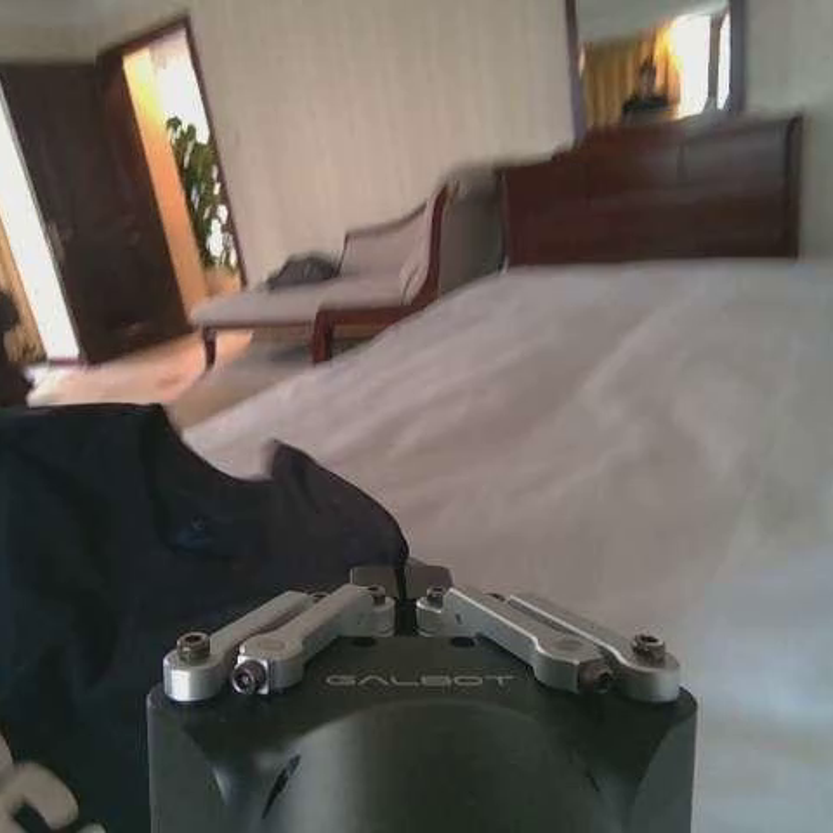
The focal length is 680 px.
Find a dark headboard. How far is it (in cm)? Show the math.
Pixel: (696, 186)
Opposite edges: (504, 196), (798, 186)
Apparent span = √((798 - 504)² + (196 - 186)²) = 294 px
Real span ≈ 109.5 cm
Distance = focal length × real span / apparent span = 680 × 109.5 / 294 = 253.3 cm
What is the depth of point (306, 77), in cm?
381.1
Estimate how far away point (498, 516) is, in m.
0.537
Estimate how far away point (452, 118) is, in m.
3.441
